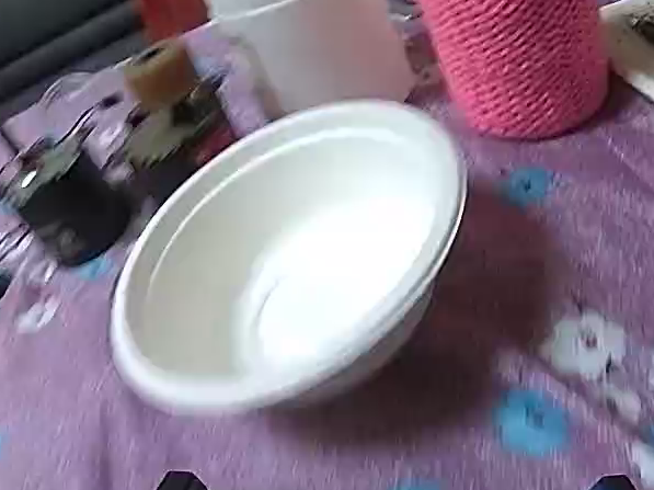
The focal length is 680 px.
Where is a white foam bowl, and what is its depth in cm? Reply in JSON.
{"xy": [279, 277], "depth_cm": 27.1}
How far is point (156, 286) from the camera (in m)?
0.24
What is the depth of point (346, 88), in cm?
32.2
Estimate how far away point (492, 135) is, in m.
0.31
